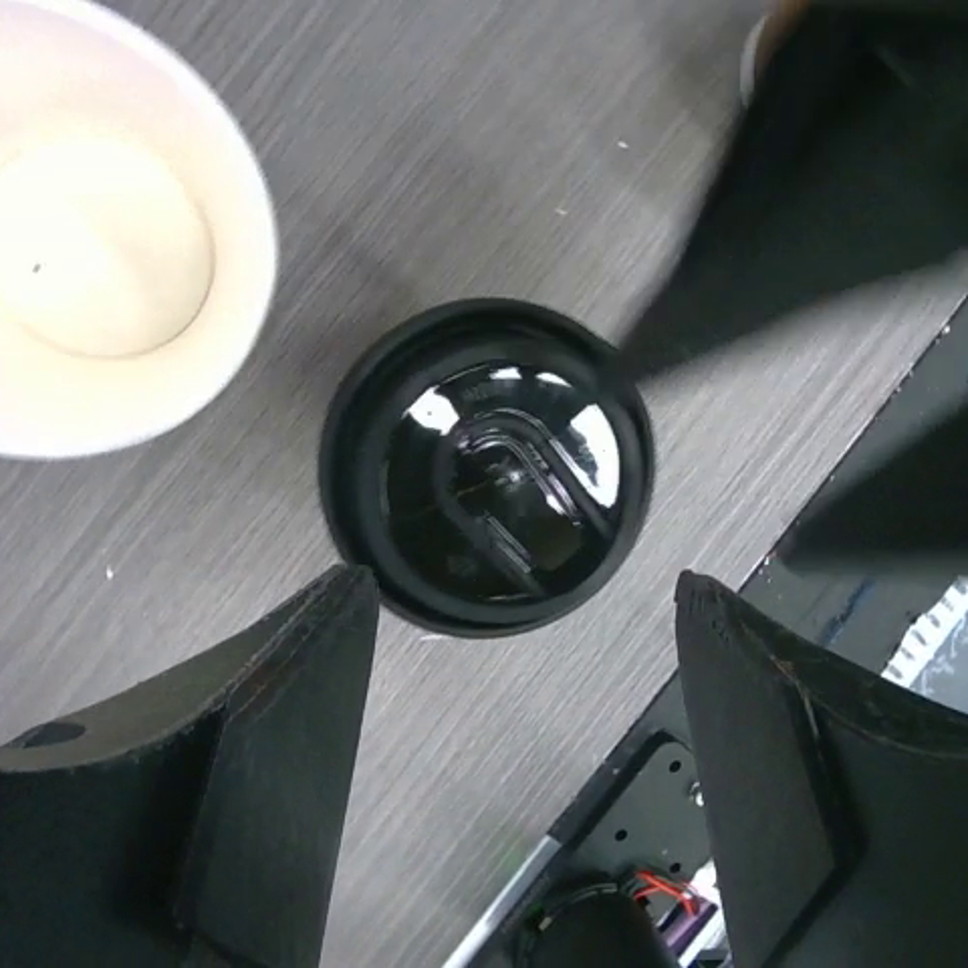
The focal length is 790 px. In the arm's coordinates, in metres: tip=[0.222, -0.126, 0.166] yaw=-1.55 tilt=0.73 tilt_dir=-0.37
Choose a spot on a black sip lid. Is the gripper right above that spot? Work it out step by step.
Black sip lid: at (487, 462)
Spot straight below the gripper: (461, 523)
Error right in the picture ≈ 0.006 m
Error up in the picture ≈ 0.014 m
Picture right, in the arm's axes = (cos(yaw), sin(yaw)) = (cos(-1.55), sin(-1.55)) = (0.021, -1.000)
Picture up, in the arm's axes = (-sin(yaw), cos(yaw)) = (1.000, 0.021)
Move = error right * picture right + error up * picture up = 0.006 * (0.021, -1.000) + 0.014 * (1.000, 0.021) = (0.014, -0.006) m
Target = tip + move = (0.222, -0.126) + (0.014, -0.006) = (0.236, -0.132) m
Distance to move = sqrt(0.014^2 + (-0.006)^2) = 0.015 m
Lined up (within 0.02 m)? 0.015 < 0.02, so yes
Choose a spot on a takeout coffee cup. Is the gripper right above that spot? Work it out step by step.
Takeout coffee cup: at (87, 247)
Spot straight below the gripper: (461, 523)
Error right in the picture ≈ -0.089 m
Error up in the picture ≈ 0.069 m
Picture right, in the arm's axes = (cos(yaw), sin(yaw)) = (cos(-1.55), sin(-1.55)) = (0.021, -1.000)
Picture up, in the arm's axes = (-sin(yaw), cos(yaw)) = (1.000, 0.021)
Move = error right * picture right + error up * picture up = -0.089 * (0.021, -1.000) + 0.069 * (1.000, 0.021) = (0.067, 0.090) m
Target = tip + move = (0.222, -0.126) + (0.067, 0.090) = (0.289, -0.036) m
Distance to move = sqrt(0.067^2 + 0.090^2) = 0.112 m
Lined up (within 0.02 m)? 0.112 >= 0.02, so no
